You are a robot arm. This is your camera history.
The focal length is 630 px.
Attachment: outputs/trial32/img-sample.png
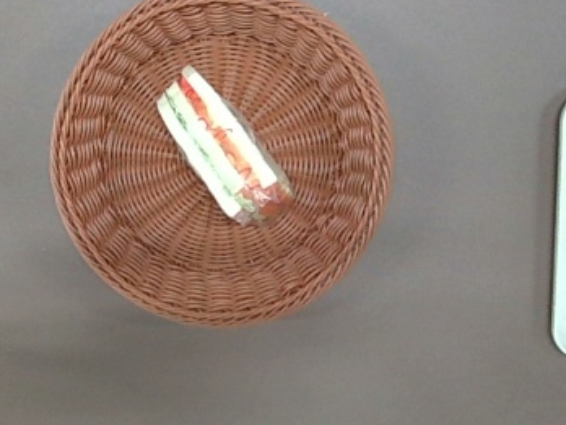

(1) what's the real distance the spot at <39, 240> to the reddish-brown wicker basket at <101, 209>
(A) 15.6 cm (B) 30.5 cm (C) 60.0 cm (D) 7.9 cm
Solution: (D)
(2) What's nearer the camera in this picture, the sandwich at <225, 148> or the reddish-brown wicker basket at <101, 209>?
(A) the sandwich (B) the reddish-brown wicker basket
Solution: (A)
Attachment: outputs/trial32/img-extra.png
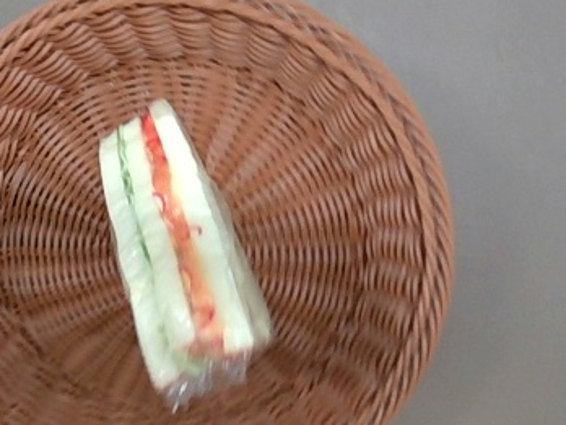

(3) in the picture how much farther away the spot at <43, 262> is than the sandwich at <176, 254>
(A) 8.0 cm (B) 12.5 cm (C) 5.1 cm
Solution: (A)
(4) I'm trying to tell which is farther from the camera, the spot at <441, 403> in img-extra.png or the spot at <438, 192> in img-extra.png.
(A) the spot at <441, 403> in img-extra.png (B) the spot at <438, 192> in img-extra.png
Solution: (A)
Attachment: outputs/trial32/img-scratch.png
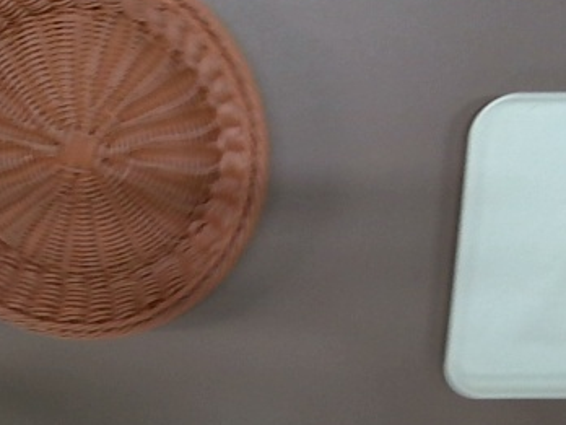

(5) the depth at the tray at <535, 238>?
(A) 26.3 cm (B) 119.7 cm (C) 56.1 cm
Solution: (C)
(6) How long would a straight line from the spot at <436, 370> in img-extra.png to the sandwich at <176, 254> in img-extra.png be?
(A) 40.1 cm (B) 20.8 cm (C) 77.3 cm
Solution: (B)
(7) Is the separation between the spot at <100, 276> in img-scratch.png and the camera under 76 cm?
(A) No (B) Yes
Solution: (B)
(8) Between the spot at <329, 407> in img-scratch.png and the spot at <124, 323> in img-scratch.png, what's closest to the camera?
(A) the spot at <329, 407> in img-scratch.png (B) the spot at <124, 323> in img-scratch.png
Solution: (B)
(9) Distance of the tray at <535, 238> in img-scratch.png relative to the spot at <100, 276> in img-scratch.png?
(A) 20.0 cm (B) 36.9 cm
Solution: (B)
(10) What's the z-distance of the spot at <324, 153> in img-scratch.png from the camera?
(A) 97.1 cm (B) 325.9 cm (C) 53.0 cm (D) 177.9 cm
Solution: (C)
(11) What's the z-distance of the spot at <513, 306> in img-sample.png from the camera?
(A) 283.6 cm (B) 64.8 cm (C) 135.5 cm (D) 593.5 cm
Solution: (B)
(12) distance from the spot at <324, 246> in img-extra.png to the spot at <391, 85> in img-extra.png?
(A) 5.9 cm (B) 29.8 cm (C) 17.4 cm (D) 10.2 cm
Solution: (D)
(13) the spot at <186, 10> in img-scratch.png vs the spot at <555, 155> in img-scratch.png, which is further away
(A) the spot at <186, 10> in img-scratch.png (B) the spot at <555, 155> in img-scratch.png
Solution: (B)
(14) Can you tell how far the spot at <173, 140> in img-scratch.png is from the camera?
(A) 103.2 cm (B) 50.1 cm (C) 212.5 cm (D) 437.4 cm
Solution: (B)
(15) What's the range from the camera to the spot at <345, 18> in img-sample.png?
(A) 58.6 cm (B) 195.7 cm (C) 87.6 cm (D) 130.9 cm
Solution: (A)
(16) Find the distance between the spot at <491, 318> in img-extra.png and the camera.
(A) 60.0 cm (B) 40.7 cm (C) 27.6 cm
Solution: (B)
